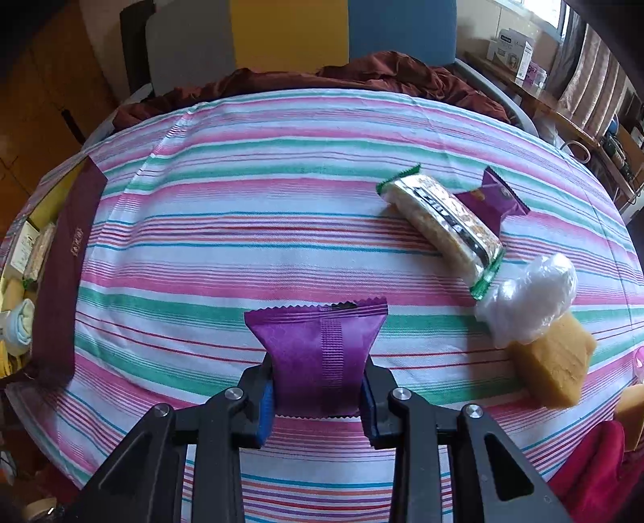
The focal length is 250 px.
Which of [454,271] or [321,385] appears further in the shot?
[454,271]

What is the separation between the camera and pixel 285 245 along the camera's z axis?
0.558ft

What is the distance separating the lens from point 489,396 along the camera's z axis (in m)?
0.12

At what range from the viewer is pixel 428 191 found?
0.545ft

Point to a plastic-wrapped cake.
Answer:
(538, 322)

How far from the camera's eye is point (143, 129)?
291 millimetres

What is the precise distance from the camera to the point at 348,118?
0.806ft

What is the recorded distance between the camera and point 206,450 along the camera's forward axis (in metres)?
0.05

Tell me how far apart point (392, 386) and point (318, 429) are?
0.06 meters

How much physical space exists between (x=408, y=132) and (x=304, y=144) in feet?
0.40

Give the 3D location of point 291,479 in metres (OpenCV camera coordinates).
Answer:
(-0.014, 0.110, 0.103)

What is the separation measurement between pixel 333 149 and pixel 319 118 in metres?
0.07

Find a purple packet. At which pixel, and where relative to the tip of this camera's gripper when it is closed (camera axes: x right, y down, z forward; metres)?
(317, 349), offset (-0.001, -0.011, -0.041)

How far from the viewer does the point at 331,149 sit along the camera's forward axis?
217mm

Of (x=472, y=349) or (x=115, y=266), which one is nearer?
(x=472, y=349)

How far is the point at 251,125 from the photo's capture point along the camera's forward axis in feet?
0.80

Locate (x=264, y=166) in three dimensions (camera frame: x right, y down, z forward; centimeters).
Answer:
(-4.8, -10.6, 20.8)

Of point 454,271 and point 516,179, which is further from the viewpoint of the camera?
point 516,179

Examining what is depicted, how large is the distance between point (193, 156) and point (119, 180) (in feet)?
0.40
